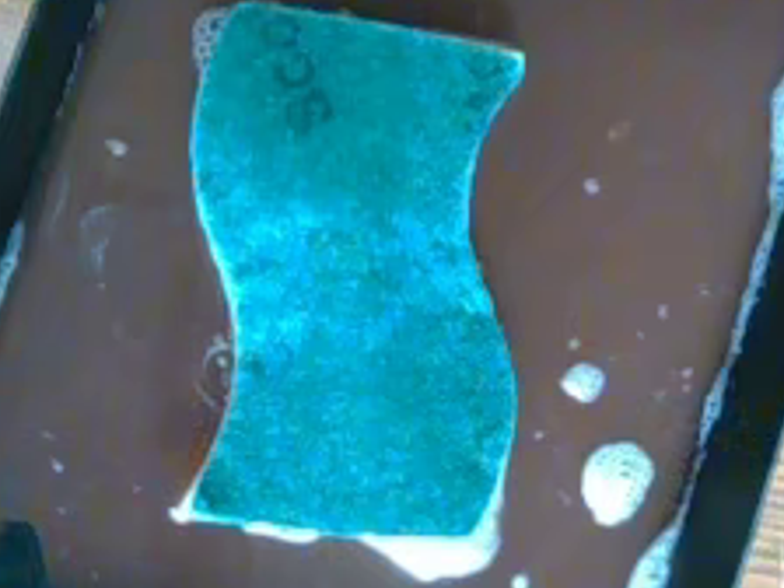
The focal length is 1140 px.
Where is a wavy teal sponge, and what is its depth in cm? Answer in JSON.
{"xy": [351, 103], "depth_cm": 25.0}
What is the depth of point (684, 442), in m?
0.295
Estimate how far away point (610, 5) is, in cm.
29.0
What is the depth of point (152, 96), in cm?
26.6
